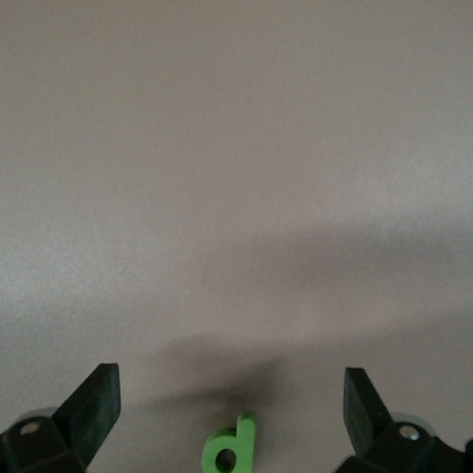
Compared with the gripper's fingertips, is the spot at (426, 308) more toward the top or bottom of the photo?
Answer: top
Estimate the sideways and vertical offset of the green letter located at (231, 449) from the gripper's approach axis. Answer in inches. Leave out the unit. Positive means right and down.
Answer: -0.1, 1.8
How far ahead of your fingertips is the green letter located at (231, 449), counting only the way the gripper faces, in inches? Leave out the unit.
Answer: 0.9
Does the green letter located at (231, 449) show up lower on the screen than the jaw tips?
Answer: yes
